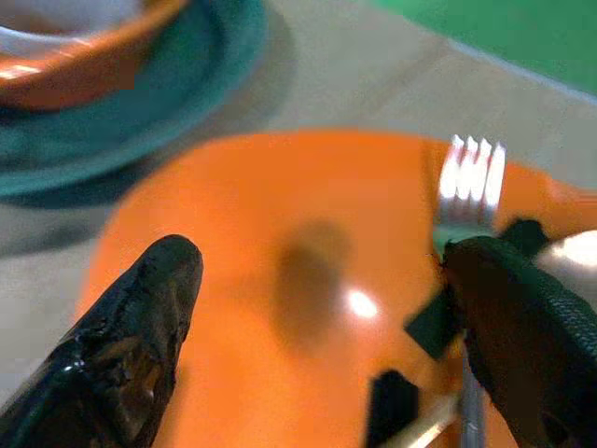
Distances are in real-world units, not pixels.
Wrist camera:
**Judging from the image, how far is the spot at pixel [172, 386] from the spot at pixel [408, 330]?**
9.5 centimetres

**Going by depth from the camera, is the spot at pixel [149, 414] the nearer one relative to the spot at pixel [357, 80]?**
Yes

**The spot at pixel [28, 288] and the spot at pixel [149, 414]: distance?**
11.8 centimetres

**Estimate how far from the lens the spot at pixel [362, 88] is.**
22.4 centimetres

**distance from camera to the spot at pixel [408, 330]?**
14.3 centimetres

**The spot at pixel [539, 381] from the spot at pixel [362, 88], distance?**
19.0 centimetres

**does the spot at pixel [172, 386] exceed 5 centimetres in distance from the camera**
Yes

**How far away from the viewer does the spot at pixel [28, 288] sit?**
15.2 centimetres

